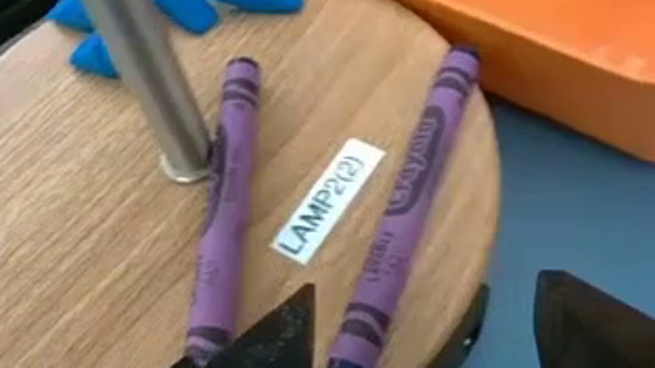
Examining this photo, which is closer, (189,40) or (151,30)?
(151,30)

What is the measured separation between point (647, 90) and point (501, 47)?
37mm

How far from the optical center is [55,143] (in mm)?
163

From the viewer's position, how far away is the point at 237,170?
0.480 ft

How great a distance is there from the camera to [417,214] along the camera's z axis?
139 millimetres

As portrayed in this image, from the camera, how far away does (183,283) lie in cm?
13.8

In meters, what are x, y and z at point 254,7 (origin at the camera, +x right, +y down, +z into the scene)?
(-0.019, -0.046, 0.179)

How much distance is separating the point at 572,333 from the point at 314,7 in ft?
0.389

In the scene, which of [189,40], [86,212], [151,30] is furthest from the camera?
[189,40]

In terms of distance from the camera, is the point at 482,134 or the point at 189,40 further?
the point at 189,40

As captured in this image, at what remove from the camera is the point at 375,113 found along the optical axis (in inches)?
6.23

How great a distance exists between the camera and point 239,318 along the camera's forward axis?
0.132 meters

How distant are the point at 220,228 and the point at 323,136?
0.108ft

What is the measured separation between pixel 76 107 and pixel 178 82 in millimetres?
46

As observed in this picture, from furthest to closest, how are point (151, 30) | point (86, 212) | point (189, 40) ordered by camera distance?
1. point (189, 40)
2. point (86, 212)
3. point (151, 30)

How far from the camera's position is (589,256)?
0.170 m

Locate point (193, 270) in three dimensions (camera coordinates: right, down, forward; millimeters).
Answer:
(-27, 18, 140)

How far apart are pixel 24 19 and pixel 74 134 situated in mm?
99

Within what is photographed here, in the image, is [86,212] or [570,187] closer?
[86,212]

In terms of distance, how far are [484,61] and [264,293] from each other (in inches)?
3.54

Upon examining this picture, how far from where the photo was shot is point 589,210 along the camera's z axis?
0.581ft

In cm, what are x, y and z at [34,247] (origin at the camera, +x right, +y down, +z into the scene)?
(-6.3, 1.4, 14.8)

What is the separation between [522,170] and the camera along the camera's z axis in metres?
0.186
